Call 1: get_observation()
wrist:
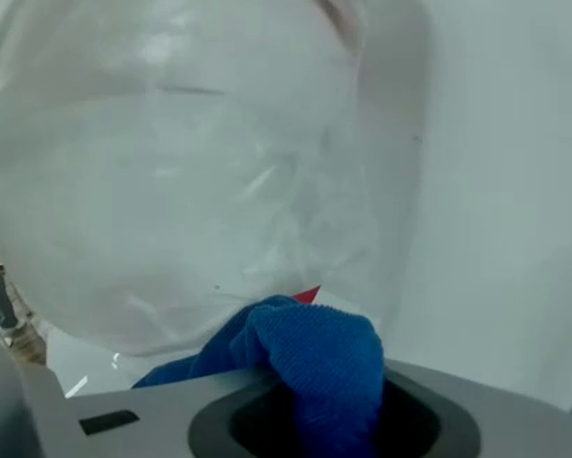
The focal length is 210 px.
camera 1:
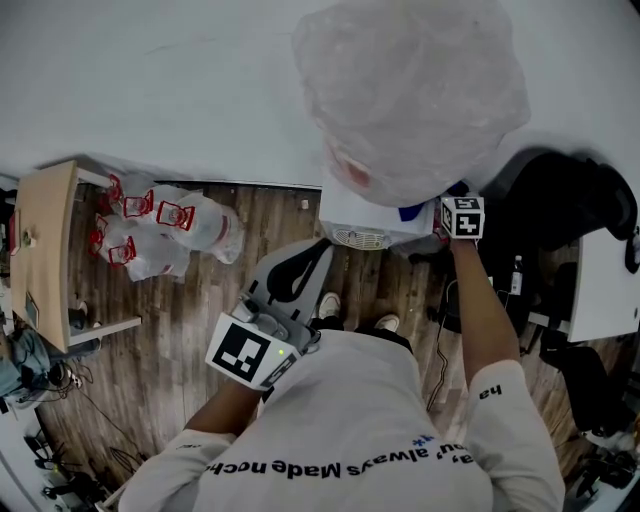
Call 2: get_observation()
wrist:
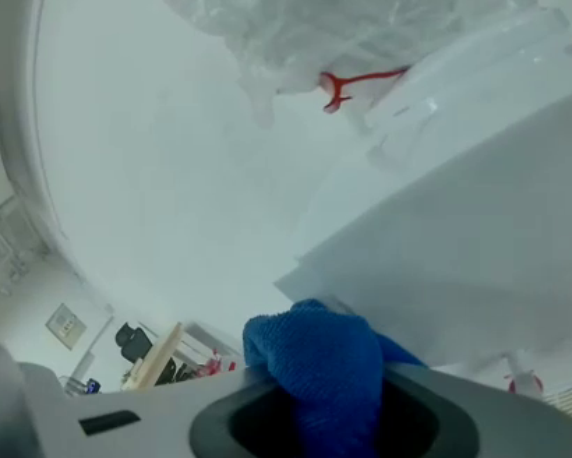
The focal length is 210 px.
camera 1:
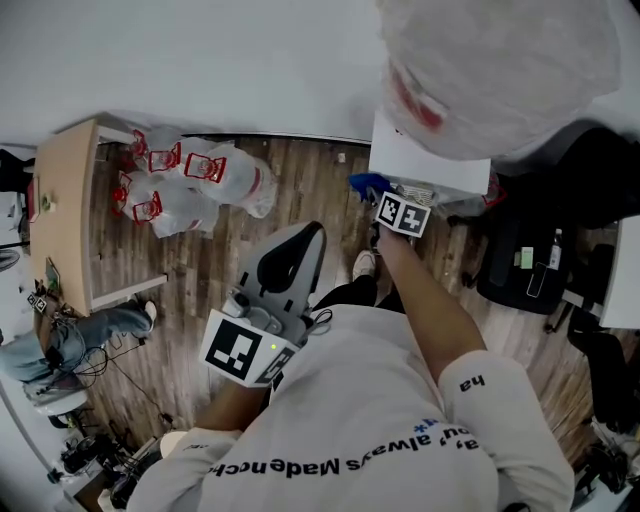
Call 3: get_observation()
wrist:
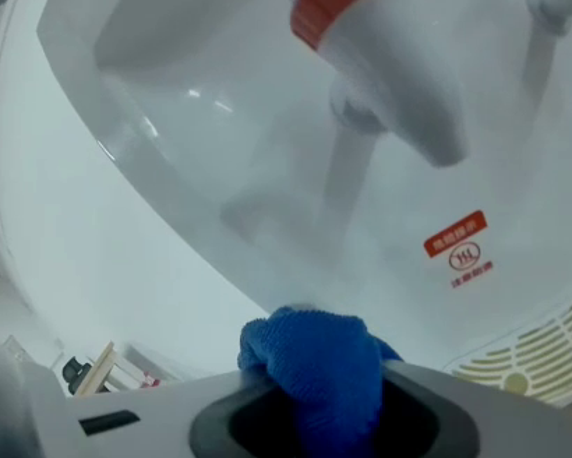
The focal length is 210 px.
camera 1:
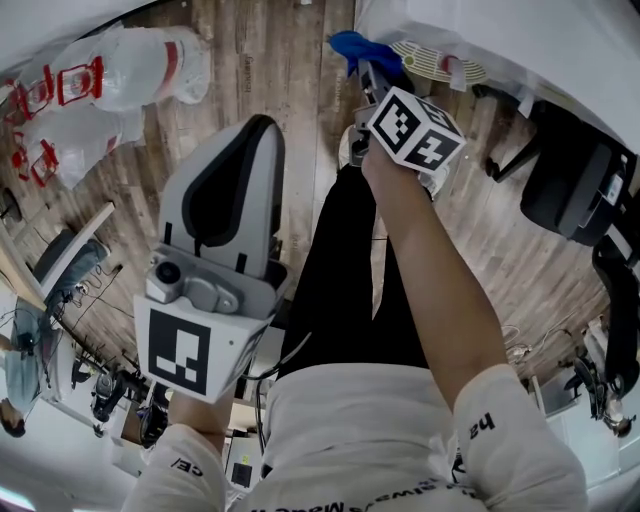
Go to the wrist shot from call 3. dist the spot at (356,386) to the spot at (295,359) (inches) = 1
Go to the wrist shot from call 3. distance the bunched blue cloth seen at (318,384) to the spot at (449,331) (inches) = 5
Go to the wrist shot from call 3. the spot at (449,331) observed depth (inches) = 4
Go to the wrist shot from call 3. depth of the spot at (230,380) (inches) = 3
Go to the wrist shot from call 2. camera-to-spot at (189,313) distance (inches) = 44
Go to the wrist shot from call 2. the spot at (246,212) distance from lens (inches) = 19
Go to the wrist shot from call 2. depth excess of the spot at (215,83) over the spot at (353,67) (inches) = 9
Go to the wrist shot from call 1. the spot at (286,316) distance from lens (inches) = 3
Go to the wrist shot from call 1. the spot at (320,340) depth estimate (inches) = 3
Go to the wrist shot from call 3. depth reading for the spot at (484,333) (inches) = 4
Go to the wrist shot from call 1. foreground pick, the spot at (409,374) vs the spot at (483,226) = spot at (409,374)
